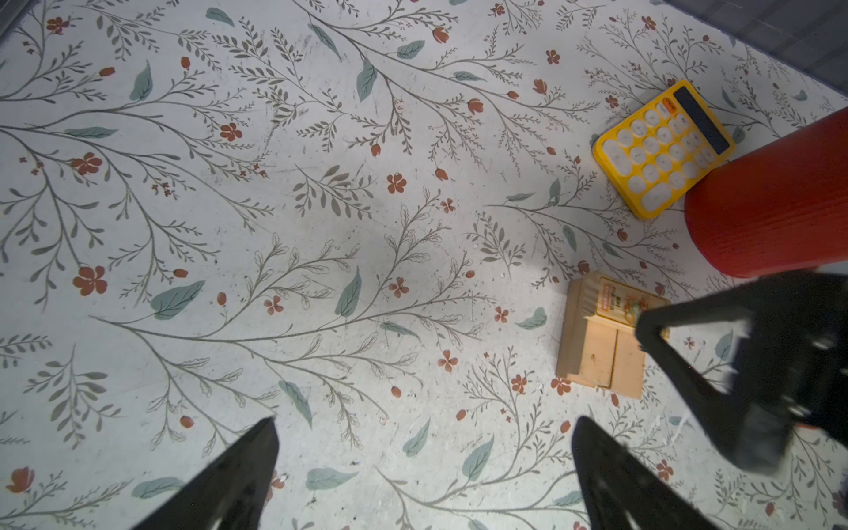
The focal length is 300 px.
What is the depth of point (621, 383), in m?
0.212
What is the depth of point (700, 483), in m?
0.239
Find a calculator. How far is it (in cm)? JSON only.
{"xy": [669, 144], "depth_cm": 29.0}
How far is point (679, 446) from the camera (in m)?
0.242
